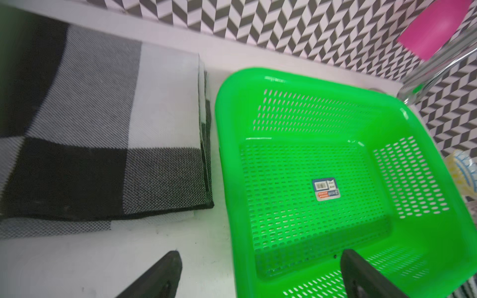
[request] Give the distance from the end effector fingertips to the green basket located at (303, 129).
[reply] ~0.257 m.
